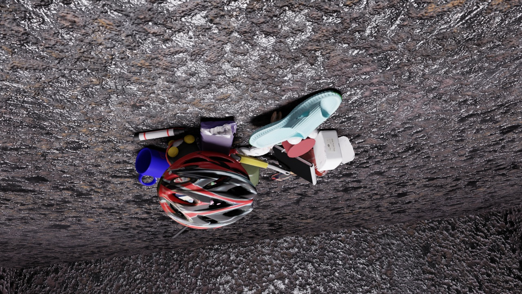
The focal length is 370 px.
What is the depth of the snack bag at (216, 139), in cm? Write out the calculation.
Opposite edges: (200, 131), (236, 131)
Actual span parallel to the image plane: about 10.1 cm
Span in the image = 236 - 200 = 36 px
Distance = focal length * actual span / span in the image = 370 * 10.1 / 36 = 103.8 cm
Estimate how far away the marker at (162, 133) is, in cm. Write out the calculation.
Opposite edges: (134, 137), (185, 130)
Actual span parallel to the image plane: about 14.0 cm
Span in the image = sqrt((185 - 134)^2 + (137 - 130)^2) = 51 px
Distance = focal length * actual span / span in the image = 370 * 14.0 / 51 = 101.6 cm
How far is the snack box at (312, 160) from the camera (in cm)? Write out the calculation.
Opposite edges: (306, 152), (322, 176)
Actual span parallel to the image plane: about 10.0 cm
Span in the image = sqrt((322 - 306)^2 + (176 - 152)^2) = 29 px
Distance = focal length * actual span / span in the image = 370 * 10.0 / 29 = 127.6 cm
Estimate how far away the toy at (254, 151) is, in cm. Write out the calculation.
Opposite edges: (237, 149), (270, 149)
Actual span parallel to the image plane: about 10.3 cm
Span in the image = 270 - 237 = 33 px
Distance = focal length * actual span / span in the image = 370 * 10.3 / 33 = 115.5 cm
